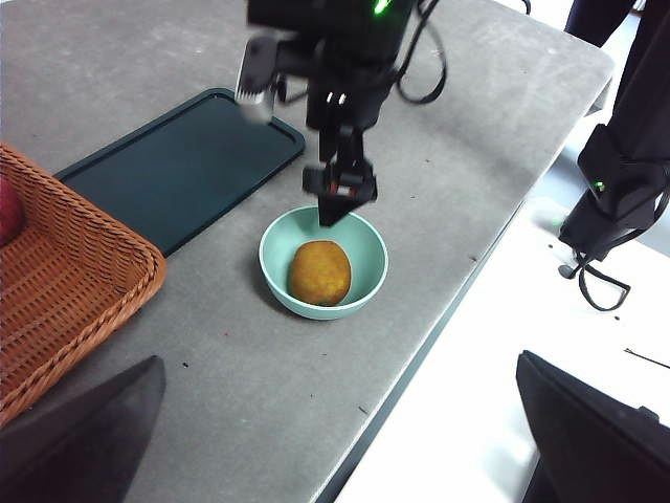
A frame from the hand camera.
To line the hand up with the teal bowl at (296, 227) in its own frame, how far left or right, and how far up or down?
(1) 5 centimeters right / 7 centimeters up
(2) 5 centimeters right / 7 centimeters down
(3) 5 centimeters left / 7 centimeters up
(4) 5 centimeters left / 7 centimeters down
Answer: 4
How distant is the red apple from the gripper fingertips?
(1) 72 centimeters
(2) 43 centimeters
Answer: 2
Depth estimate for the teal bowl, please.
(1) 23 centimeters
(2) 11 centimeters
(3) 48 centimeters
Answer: 3
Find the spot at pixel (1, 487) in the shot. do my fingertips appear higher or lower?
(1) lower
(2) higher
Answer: 2
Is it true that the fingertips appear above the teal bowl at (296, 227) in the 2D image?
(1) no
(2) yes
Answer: 1
